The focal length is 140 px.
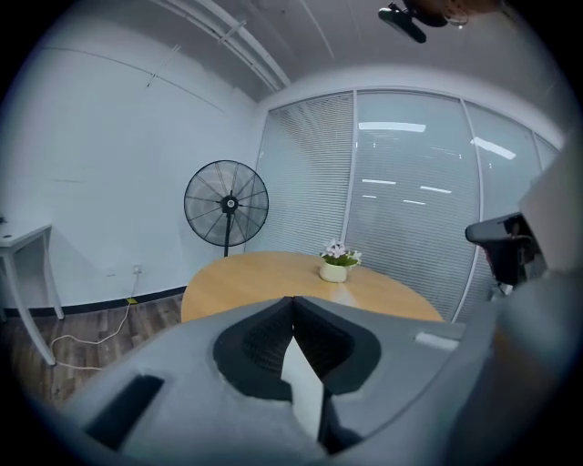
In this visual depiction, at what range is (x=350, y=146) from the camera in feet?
3.329

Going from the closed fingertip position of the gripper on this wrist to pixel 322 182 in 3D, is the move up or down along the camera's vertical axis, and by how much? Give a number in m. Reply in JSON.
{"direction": "up", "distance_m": 0.464}

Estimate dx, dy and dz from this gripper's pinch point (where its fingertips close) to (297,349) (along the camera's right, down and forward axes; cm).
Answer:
(0.2, 17.9, 10.7)

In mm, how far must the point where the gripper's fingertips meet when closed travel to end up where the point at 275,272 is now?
505

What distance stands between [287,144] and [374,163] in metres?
0.881

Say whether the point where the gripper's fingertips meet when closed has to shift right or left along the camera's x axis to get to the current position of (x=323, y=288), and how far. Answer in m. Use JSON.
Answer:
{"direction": "right", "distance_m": 0.113}

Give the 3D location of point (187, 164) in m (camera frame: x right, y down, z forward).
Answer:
(-0.985, -0.617, 1.033)

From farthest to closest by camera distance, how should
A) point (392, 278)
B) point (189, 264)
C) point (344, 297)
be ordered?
point (189, 264)
point (392, 278)
point (344, 297)

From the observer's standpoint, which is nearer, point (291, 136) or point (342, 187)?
point (342, 187)

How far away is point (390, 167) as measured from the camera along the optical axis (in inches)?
34.29

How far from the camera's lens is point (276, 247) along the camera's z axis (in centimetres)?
134.5

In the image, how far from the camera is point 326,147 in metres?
1.116

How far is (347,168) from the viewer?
1033 mm

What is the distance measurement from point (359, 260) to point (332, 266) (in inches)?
5.30

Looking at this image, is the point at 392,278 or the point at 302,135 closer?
the point at 392,278

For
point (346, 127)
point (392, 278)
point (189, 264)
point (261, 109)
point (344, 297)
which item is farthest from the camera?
point (261, 109)

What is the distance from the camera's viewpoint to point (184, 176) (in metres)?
1.040

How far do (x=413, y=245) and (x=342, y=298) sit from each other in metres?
0.790

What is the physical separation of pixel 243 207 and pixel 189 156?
740mm

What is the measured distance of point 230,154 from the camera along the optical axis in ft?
4.558

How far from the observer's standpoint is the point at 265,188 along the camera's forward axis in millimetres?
1222

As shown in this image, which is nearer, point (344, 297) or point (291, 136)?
point (344, 297)

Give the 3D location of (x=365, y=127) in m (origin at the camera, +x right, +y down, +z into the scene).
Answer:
(0.635, -0.882, 0.940)

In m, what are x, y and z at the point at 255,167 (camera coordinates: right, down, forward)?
(-0.425, -0.721, 1.490)

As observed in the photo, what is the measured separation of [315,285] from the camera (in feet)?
1.702

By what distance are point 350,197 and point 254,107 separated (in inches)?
71.63

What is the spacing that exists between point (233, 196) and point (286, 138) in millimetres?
829
